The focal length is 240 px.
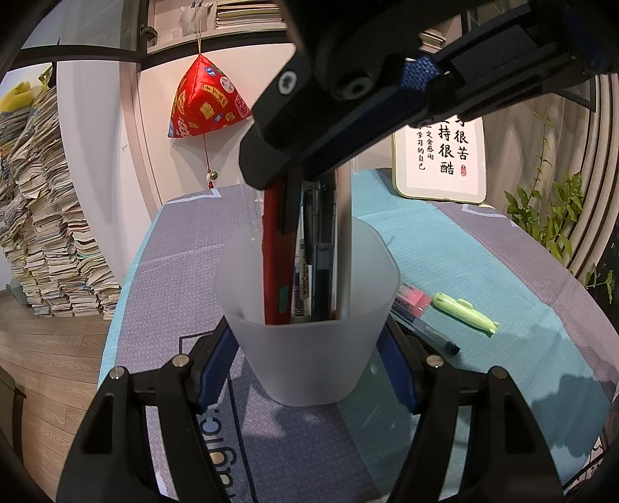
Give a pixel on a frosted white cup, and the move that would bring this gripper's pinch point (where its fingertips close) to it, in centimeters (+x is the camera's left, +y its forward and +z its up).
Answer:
(307, 348), offset (0.1, -5.1, 0.1)

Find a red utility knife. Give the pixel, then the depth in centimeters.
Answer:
(275, 263), 8.5 centimeters

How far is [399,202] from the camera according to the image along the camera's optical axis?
1.120 feet

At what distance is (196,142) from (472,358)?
2.179 feet

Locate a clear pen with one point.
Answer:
[425, 334]

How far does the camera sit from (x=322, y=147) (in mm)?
70

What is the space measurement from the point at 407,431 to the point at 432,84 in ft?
0.55

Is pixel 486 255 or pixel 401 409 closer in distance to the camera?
pixel 401 409

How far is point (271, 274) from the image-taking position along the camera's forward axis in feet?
0.29

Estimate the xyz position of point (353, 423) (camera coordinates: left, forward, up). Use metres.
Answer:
(-0.026, 0.114, -0.102)

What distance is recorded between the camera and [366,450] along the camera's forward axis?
3.88 inches

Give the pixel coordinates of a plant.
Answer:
[549, 217]

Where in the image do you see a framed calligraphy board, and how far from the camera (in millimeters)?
[440, 162], 336 millimeters

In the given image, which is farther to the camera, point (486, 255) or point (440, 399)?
point (486, 255)

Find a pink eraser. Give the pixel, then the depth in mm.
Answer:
[411,299], 180 mm

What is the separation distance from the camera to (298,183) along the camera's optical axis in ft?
0.24

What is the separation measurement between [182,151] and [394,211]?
52.9 centimetres

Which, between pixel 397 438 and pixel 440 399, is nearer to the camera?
pixel 440 399

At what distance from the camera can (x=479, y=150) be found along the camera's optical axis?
0.33 m

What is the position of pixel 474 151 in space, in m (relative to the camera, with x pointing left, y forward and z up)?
(-0.297, 0.326, 0.183)

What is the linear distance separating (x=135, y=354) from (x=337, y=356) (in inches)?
6.58

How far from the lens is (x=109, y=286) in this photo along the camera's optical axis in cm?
66.9

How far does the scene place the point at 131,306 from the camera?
0.587ft
